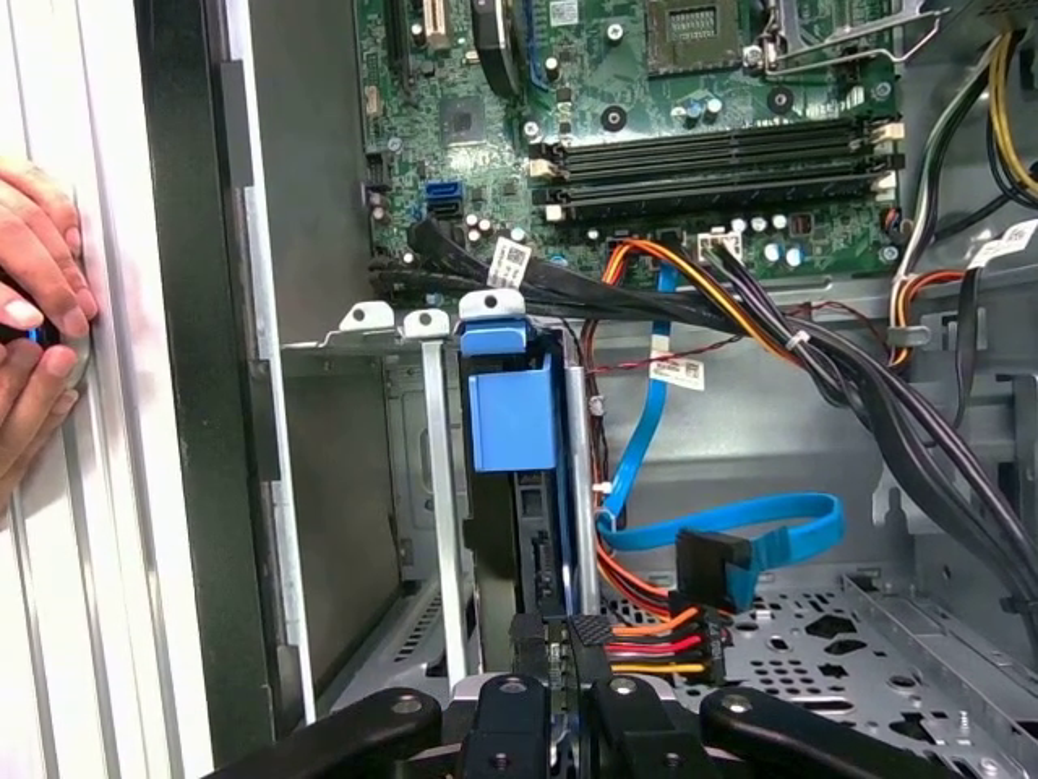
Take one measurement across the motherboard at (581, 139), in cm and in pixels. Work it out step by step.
Physical size: about 24.0 cm
Edge pixels: (365, 139), (899, 139)
Size in the image = 899 - 365 = 534 px
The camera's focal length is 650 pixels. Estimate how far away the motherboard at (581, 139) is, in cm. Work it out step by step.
Depth = focal length * physical size / size in the image = 650 * 24.0 / 534 = 29.2 cm
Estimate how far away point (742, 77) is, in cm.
29.1
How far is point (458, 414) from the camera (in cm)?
17.7
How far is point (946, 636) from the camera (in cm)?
25.4
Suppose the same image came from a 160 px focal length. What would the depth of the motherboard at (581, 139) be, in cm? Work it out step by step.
Depth = focal length * physical size / size in the image = 160 * 24.0 / 534 = 7.2 cm
